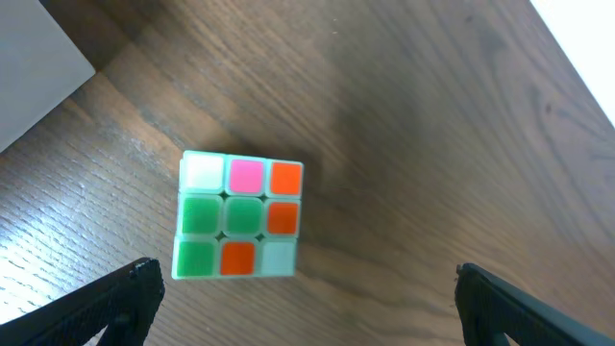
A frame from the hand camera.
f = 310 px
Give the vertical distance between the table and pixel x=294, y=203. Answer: ~5.6 cm.
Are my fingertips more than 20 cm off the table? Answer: Nope.
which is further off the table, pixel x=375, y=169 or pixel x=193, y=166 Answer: Pixel x=193, y=166.
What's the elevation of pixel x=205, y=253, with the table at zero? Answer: ~5.6 cm.
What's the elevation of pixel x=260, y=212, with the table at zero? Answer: ~5.7 cm.
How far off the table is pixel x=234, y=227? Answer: ~5.7 cm.
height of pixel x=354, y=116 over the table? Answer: ~0.0 cm.
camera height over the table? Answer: ~20.2 cm.
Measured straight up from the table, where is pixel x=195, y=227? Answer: ~5.6 cm.
